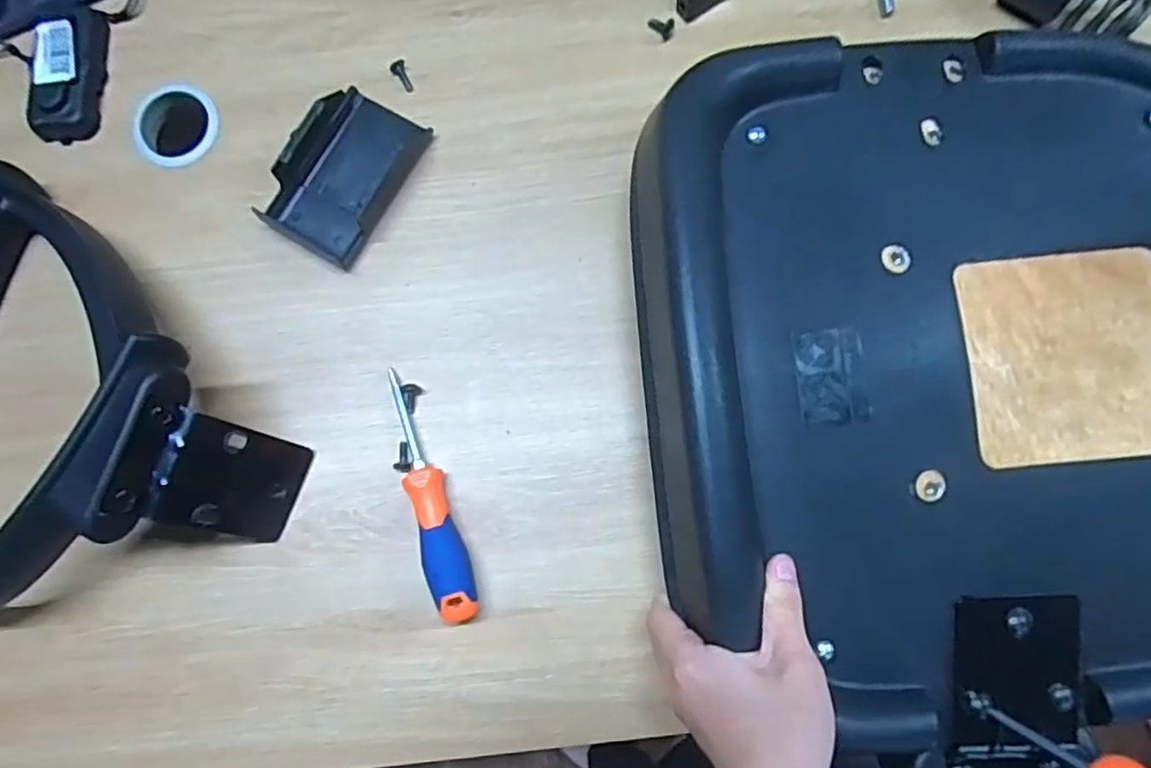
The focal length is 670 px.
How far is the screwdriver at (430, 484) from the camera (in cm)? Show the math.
Edges: (392, 368), (462, 624)
True span across the view ≈ 18.5 cm
Span in pixels = √((462 − 392)² + (624 − 368)²) = 265 px
Depth = focal length × true span / span in pixels = 670 × 18.5 / 265 = 46.8 cm
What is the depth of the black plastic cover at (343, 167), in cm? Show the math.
Edges: (382, 105), (295, 242)
True span across the view ≈ 12.2 cm
Span in pixels = √((382 − 295)² + (242 − 105)²) = 162 px
Depth = focal length × true span / span in pixels = 670 × 12.2 / 162 = 50.5 cm
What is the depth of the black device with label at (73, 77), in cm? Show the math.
Edges: (77, 12), (66, 145)
True span across the view ≈ 10.5 cm
Span in pixels = √((77 − 66)² + (145 − 12)²) = 133 px
Depth = focal length × true span / span in pixels = 670 × 10.5 / 133 = 52.9 cm
